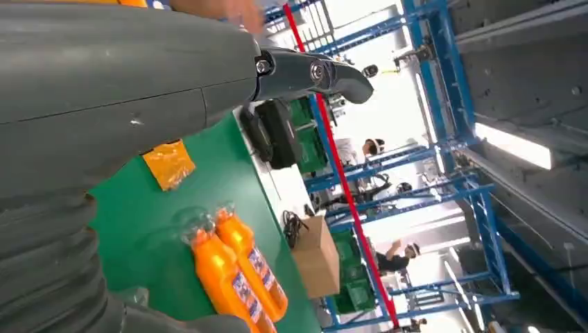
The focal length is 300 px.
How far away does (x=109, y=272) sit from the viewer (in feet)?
1.17
